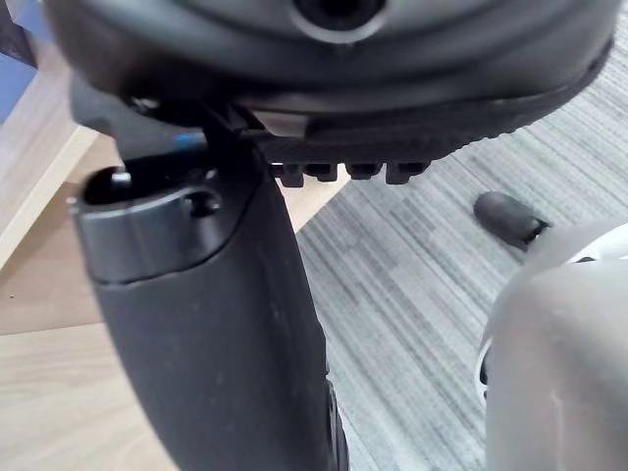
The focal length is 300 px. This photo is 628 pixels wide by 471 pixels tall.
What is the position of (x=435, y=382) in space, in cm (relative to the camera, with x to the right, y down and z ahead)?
(21.7, 26.9, 56.4)

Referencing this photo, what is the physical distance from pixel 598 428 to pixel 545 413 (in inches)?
0.96

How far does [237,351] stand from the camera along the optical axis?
0.048 m

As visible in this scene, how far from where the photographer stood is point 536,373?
14.8cm

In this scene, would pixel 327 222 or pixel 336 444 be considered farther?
pixel 327 222

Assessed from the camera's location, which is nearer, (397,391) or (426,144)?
(426,144)

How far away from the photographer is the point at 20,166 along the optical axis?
13.10 inches

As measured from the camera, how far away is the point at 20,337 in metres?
0.395

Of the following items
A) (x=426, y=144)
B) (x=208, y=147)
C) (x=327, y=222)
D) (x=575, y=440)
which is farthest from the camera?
(x=327, y=222)

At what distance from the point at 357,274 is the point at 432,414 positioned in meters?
0.300

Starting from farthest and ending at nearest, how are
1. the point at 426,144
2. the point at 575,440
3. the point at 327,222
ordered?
the point at 327,222 > the point at 575,440 > the point at 426,144

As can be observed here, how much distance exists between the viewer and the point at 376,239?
2.110 feet

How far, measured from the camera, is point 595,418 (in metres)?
0.116

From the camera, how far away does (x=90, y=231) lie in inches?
1.59

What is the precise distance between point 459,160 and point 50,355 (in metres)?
0.753

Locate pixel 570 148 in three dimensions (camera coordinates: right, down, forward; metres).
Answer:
(0.434, -0.161, 0.510)

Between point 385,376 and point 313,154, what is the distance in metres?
0.619

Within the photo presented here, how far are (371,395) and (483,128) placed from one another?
0.650 m

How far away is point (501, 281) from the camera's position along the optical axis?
534 mm

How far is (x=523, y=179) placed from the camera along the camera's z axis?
21.12 inches

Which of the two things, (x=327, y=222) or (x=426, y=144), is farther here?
(x=327, y=222)

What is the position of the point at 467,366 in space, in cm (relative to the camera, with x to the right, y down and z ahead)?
(27.0, 23.1, 54.5)

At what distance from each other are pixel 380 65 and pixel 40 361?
1.856ft
